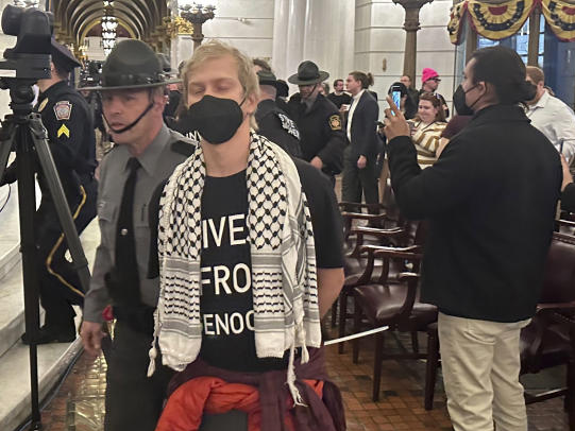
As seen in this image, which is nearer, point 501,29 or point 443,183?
point 443,183

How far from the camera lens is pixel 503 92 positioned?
9.61 ft

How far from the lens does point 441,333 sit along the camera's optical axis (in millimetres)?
3077

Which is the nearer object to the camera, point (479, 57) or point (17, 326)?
point (479, 57)

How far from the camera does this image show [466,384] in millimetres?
2946

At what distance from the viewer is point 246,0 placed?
18.5 m

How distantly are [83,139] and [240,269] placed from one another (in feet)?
10.1

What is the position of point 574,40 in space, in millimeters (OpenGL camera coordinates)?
(4554, 2777, -12759)

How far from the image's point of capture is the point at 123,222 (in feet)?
8.38

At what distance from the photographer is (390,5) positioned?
1480cm

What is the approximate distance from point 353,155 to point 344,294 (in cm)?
357

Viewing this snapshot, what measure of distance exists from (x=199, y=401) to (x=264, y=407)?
6.4 inches

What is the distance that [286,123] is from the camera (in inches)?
220

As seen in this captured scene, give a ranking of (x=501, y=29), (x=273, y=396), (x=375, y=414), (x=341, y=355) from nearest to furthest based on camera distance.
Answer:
(x=273, y=396), (x=375, y=414), (x=341, y=355), (x=501, y=29)

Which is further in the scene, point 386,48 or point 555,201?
point 386,48

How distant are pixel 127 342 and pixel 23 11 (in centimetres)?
171

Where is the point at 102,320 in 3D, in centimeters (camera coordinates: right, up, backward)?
(-63, -36, -269)

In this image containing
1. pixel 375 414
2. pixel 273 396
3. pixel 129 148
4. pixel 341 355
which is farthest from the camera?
pixel 341 355

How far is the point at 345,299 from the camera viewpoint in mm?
5886

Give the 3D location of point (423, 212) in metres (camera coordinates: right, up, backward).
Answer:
(0.49, 0.01, -2.90)

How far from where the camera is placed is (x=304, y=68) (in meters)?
6.99

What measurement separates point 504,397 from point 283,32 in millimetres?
15612

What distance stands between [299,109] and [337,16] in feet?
26.9
